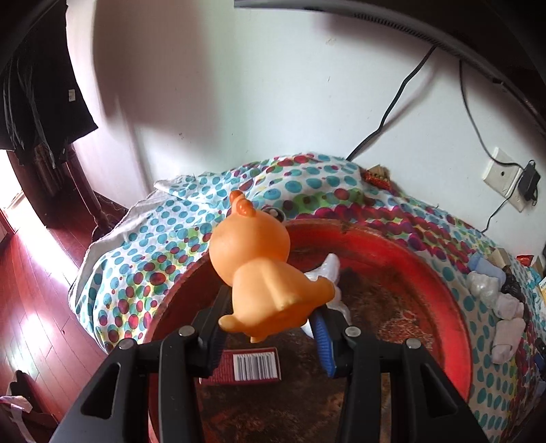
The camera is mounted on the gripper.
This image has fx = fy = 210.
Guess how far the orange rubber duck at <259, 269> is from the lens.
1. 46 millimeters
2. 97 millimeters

2

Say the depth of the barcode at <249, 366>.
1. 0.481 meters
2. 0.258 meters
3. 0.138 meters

3

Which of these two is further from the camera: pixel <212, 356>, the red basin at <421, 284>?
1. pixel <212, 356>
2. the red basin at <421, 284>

2

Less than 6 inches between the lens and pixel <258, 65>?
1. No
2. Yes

1

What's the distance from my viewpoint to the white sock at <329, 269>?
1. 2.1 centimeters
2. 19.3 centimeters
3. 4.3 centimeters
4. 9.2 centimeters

2

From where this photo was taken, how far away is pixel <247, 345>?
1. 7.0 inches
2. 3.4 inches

1

